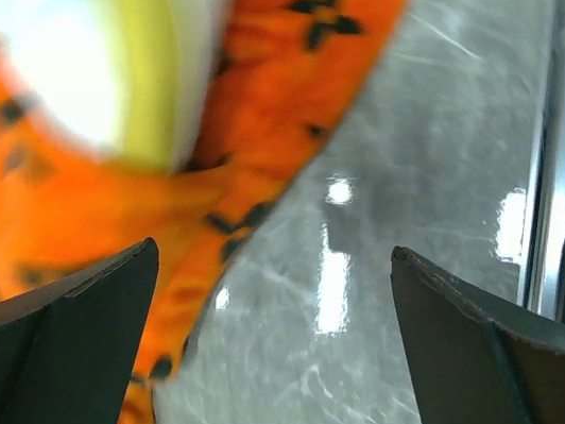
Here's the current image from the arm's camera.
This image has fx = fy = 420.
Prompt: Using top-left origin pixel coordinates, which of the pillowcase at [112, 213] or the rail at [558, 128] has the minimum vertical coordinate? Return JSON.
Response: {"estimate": "the rail"}

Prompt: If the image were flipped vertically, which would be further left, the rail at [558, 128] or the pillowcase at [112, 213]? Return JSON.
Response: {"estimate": "the pillowcase"}

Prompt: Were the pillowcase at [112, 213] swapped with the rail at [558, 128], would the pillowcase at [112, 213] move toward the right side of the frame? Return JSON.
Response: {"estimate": "yes"}

